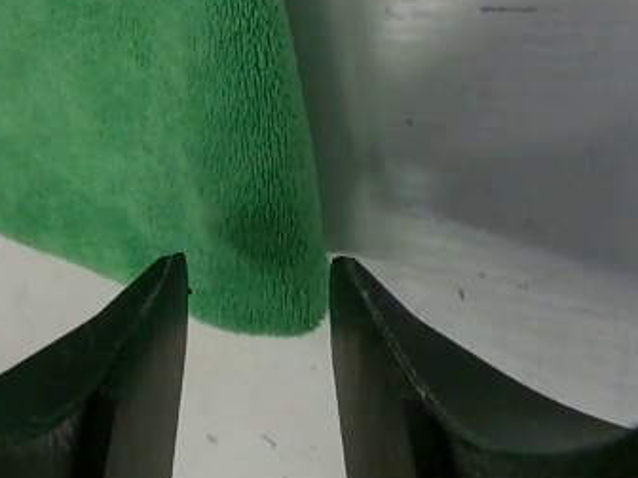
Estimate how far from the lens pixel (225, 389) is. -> Roughly 24.7cm.
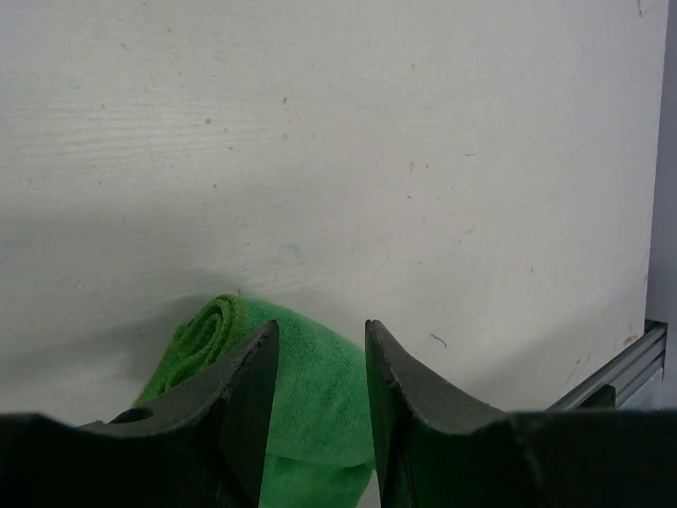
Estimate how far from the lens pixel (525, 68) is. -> Roughly 34.4cm.
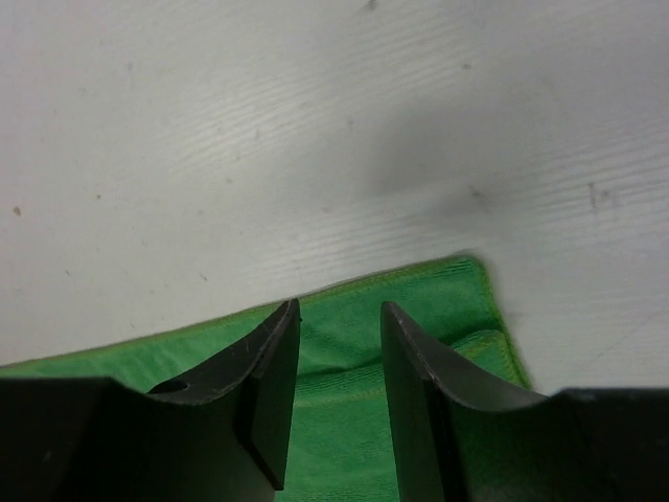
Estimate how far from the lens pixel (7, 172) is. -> Roughly 24.3cm.
